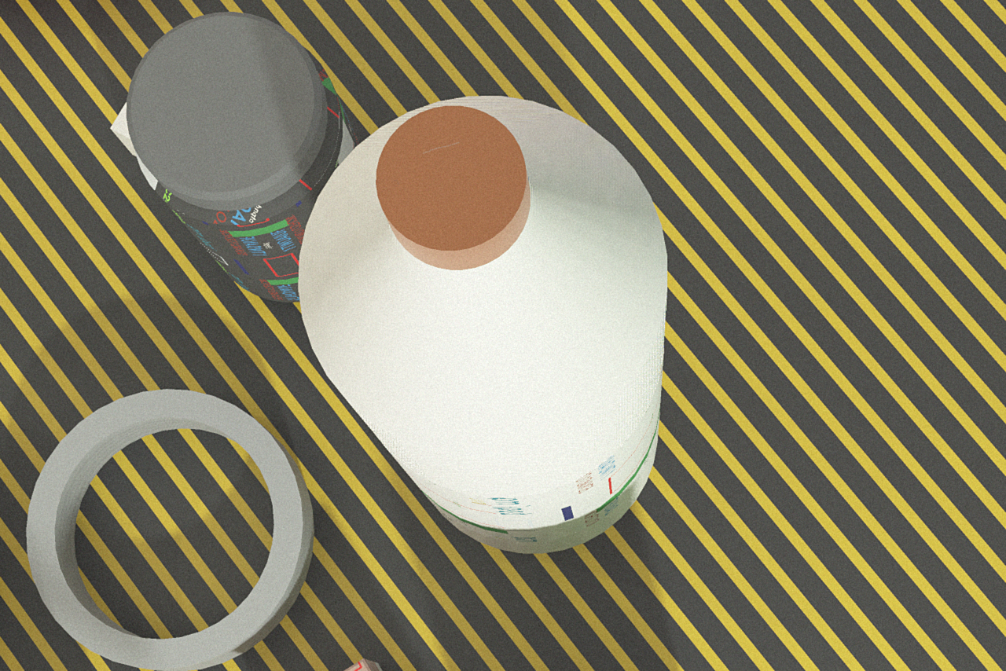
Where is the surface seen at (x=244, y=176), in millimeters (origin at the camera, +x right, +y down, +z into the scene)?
(-77, -47, 579)

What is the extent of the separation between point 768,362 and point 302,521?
0.17m

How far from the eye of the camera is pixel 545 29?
721 mm

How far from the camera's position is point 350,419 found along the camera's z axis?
696 mm

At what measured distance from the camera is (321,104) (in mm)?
584

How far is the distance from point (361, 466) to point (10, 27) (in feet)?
0.71

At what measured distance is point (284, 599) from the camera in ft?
2.19

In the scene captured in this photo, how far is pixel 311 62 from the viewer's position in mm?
586

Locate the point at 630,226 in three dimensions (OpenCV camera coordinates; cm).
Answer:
(2.9, -2.5, 44.8)

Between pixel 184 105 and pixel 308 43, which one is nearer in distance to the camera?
pixel 184 105

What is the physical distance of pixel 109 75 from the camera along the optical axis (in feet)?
2.39

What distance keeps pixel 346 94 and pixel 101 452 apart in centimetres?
15.8

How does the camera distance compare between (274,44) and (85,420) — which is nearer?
(274,44)

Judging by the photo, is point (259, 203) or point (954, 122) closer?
point (259, 203)

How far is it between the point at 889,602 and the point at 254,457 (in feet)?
0.73

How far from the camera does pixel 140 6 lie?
73.4 cm

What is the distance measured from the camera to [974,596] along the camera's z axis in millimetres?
668
